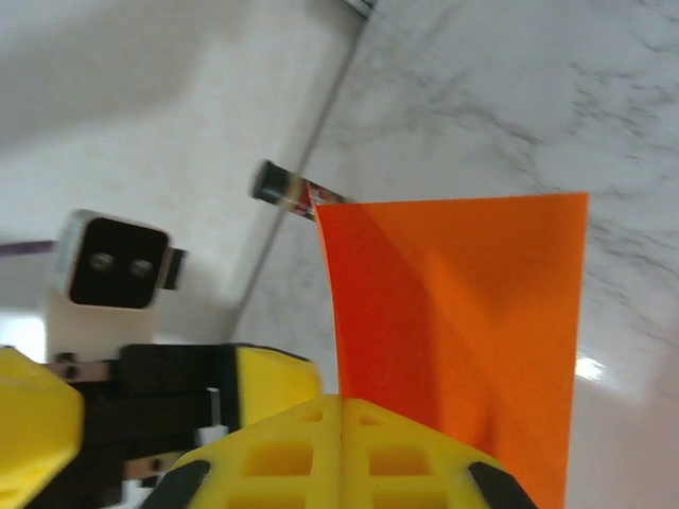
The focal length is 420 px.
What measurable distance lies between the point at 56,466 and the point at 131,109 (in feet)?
1.884

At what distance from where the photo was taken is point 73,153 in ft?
1.814

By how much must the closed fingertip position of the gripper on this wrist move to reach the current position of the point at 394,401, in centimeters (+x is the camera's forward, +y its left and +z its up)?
(3.4, -1.6, -0.8)

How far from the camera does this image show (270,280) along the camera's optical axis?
0.588 m

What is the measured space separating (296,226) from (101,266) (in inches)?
15.26

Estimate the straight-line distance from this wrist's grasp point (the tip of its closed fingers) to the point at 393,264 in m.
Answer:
0.048

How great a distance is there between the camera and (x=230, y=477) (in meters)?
0.060

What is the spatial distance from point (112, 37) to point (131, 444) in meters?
0.551

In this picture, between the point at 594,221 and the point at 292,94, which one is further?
the point at 292,94

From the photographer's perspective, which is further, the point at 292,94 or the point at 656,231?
the point at 292,94

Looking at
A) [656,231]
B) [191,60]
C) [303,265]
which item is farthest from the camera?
[191,60]

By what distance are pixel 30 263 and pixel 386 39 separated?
0.558m

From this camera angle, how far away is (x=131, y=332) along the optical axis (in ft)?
0.675

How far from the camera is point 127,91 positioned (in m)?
0.563

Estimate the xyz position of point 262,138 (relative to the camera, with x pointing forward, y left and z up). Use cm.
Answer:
(65.8, 12.1, 18.9)

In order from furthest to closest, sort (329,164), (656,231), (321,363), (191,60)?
1. (191,60)
2. (329,164)
3. (321,363)
4. (656,231)

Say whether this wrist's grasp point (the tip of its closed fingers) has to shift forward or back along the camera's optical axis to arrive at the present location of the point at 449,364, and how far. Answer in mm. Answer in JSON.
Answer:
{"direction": "forward", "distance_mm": 34}

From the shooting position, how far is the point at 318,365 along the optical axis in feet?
1.322

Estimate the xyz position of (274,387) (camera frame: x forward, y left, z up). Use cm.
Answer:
(19.8, 3.1, -6.1)

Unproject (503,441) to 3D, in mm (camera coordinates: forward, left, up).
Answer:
(133, -53, -59)

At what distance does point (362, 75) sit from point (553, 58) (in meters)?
0.316

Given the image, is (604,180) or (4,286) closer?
(604,180)

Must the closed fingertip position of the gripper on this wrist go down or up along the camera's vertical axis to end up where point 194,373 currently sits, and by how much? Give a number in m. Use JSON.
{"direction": "down", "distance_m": 0.025}

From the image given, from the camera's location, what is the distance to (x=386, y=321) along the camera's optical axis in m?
0.125

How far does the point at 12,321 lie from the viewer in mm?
565

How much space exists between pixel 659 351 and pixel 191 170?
1.960ft

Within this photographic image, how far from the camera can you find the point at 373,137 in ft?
1.523
